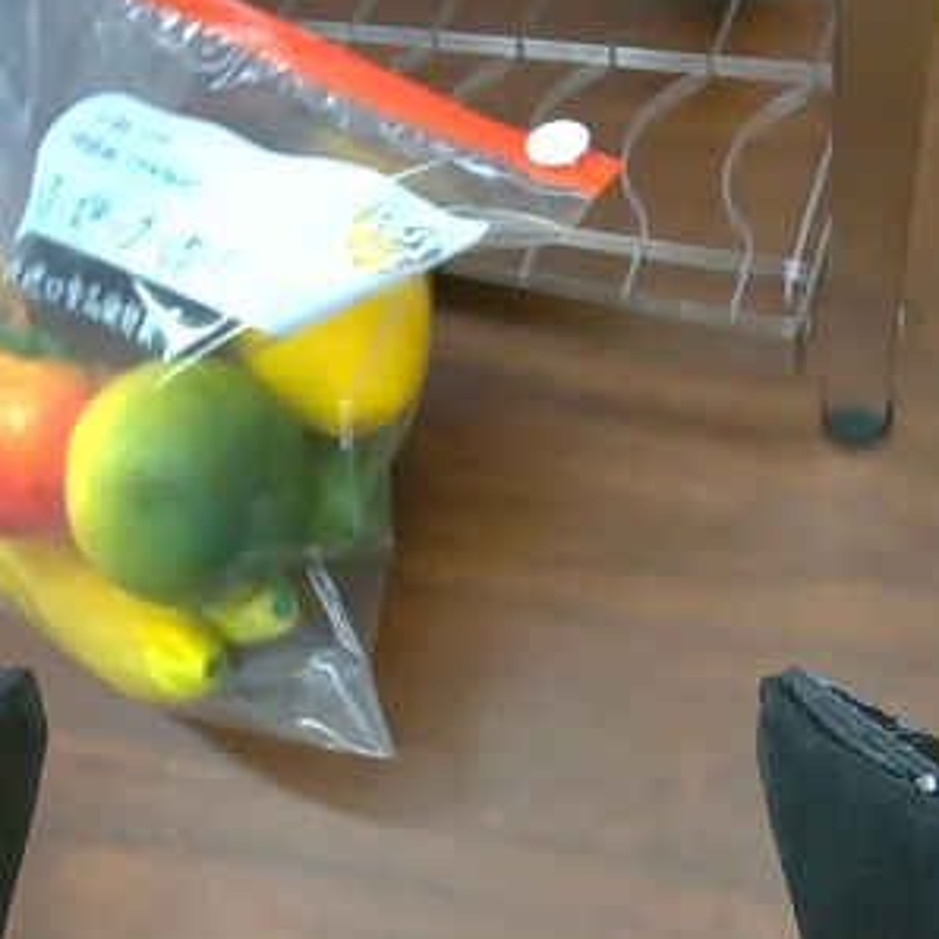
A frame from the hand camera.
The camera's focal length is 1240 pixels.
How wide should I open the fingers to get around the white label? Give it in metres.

0.047 m

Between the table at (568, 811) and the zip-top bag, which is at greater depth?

The table

